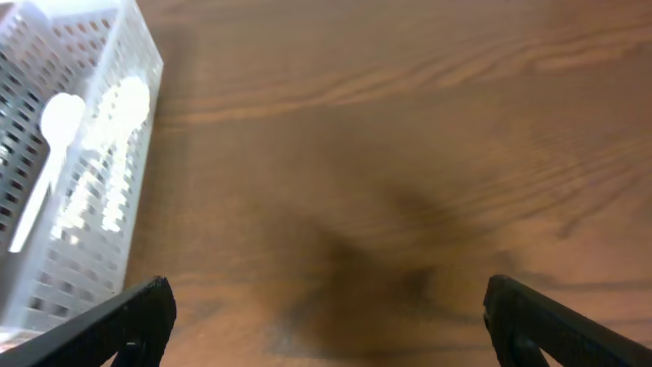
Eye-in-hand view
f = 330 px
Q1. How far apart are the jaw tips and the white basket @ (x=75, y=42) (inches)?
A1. 16.8

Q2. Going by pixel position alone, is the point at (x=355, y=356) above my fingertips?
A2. no

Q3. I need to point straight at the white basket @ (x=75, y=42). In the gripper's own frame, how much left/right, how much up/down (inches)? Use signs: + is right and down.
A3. -10.9, -2.4

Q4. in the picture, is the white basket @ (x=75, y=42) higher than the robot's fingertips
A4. yes

